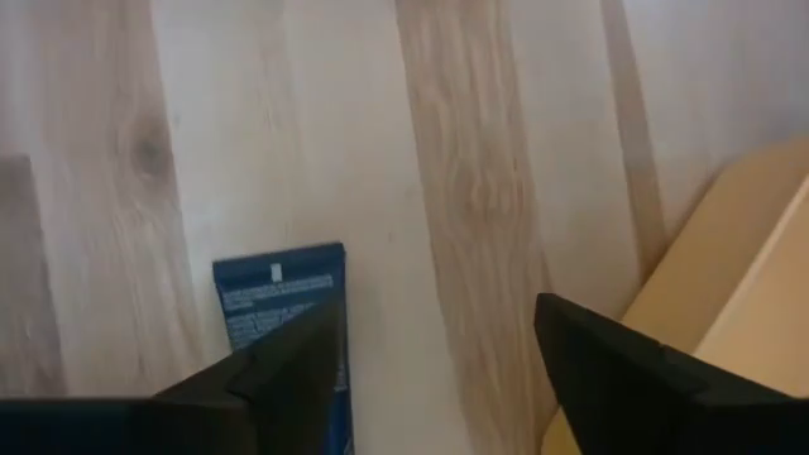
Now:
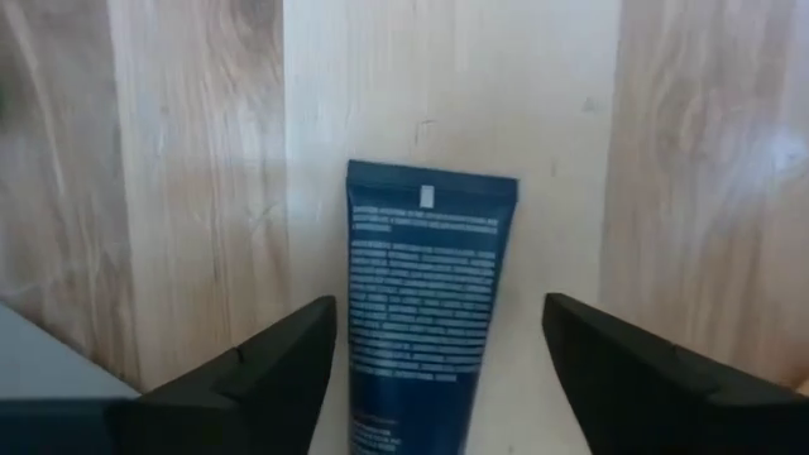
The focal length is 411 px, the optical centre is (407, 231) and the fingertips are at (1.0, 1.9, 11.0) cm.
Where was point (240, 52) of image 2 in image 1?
[144, 194]
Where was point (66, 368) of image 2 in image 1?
out of view
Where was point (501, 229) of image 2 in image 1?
[337, 281]
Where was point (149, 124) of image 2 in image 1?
[73, 258]
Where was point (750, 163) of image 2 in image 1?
[524, 209]
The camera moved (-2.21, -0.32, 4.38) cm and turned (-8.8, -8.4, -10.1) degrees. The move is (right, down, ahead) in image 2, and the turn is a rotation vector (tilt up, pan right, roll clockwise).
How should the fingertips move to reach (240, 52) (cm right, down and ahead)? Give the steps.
Same point in image 1: (144, 194)
Lens distortion: small
Corrected for the turn = (144, 194) rotated by (8.8, 8.4, 10.1) degrees = (230, 96)
Shift in y = 96 - 52 = 44 px
Pixels from centre = 96 - 231 = -135 px
Depth = (focal length * move down - pixels from centre * move ahead) / shift = (411 * (-0.32) - (-135) * 4.38) / 44 = (-131.52 - (-591.3)) / 44 = 459.78 / 44 = 10.4 cm
Right of the camera = (x - centre x) * depth / focal length = (240 - 407) * 10.4 / 411 = -4.2 cm
Down from the camera = (y - centre y) * depth / focal length = (52 - 231) * 10.4 / 411 = -4.5 cm
From the fingertips = (right, down, depth) - fingertips = (-4.2, -4.5, 10.4) - (1.0, 1.9, 11.0) = (-5.2, -6.4, -0.6) cm
Between the fingers? no
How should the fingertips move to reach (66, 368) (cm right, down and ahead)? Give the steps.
Same point in image 1: out of view, so can't triangulate
Estimated depth: about 10.1 cm
Right of the camera = (x - centre x) * depth / focal length = (66 - 407) * 10.1 / 411 = -8.4 cm
Down from the camera = (y - centre y) * depth / focal length = (368 - 231) * 10.1 / 411 = 3.4 cm
From the fingertips = (right, down, depth) - fingertips = (-8.4, 3.4, 10.1) - (1.0, 1.9, 11.0) = (-9.4, 1.5, -0.9) cm
Between the fingers? no
